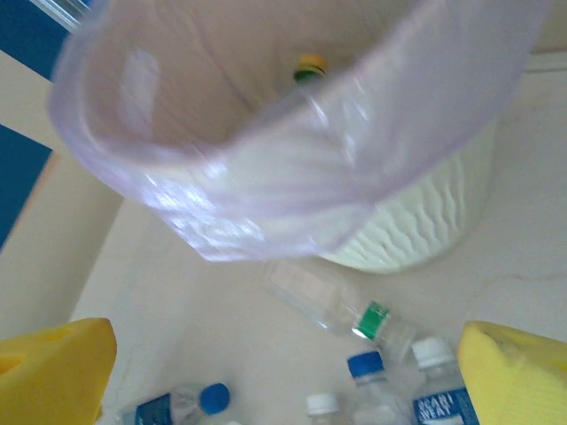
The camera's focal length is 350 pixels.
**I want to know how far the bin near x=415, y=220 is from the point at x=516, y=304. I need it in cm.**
Estimated: 16.1 centimetres.

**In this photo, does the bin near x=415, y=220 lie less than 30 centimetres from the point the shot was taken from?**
yep

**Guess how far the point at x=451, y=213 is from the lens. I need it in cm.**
Maybe 26.1 centimetres.

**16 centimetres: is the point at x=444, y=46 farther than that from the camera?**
nope

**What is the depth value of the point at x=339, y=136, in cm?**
12.2 centimetres, roughly.

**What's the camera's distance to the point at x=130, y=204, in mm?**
It's about 669 millimetres away.

